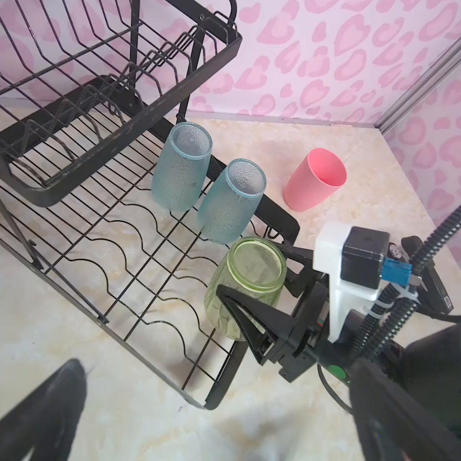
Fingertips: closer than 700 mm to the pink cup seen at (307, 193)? yes
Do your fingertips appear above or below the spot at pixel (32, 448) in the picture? In the picture, the fingertips are above the spot at pixel (32, 448).
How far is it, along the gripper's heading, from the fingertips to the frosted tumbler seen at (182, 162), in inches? The remaining forward travel before the fingers are even with the frosted tumbler seen at (182, 162) is 11 in.
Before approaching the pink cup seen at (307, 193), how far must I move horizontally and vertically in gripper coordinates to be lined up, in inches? To center the pink cup seen at (307, 193) on the tool axis, the gripper moves 7 in to the right and 4 in down.
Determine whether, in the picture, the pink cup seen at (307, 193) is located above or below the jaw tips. In the picture, the pink cup seen at (307, 193) is above the jaw tips.
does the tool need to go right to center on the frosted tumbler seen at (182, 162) no
